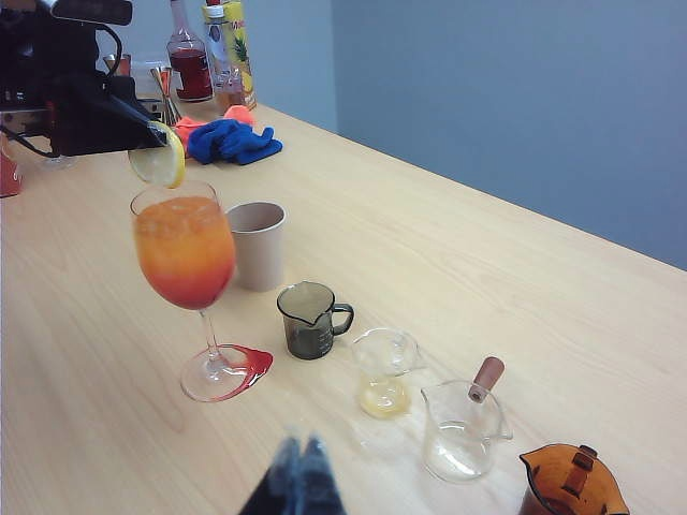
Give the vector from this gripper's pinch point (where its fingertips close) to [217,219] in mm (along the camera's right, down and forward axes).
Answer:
(-99, -67, 302)

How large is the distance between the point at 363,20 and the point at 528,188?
0.979m

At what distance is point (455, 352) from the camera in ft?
1.697

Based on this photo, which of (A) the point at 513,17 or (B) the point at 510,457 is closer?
(B) the point at 510,457

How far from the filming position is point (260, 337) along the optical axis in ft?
1.783

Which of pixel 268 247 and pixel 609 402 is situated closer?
pixel 609 402

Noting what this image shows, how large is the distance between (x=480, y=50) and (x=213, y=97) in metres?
0.938

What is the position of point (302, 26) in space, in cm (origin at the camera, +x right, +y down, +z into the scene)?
(-20.3, -98.5, 210.2)

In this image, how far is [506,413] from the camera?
0.453 meters

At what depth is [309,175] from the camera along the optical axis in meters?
0.880

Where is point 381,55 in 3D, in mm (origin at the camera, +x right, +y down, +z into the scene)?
(133, -835, 2037)

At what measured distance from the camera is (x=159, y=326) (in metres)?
0.562

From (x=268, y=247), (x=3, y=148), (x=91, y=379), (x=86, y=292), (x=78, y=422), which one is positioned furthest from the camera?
(x=3, y=148)

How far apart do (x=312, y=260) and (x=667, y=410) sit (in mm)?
425

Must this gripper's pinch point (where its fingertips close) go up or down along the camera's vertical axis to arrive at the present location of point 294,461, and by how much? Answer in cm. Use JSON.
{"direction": "down", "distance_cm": 13.7}

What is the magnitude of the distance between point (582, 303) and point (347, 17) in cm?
189.3

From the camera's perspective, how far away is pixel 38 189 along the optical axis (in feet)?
2.834

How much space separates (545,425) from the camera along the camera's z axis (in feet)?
1.450

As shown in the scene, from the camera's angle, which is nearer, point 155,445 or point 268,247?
point 155,445

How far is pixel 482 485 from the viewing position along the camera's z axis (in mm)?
397

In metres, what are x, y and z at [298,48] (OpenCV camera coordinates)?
(-0.220, -0.903, 2.134)

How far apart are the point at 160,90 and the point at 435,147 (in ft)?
3.769

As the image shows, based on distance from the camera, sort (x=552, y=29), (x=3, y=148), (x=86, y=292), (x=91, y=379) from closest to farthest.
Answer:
1. (x=91, y=379)
2. (x=86, y=292)
3. (x=3, y=148)
4. (x=552, y=29)

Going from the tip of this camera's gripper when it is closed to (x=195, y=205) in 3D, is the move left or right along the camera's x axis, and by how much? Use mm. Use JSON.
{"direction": "left", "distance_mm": 116}

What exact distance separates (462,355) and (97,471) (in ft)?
1.163

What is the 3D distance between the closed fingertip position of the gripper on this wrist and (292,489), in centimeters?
1.0

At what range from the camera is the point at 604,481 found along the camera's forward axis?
33.9 cm
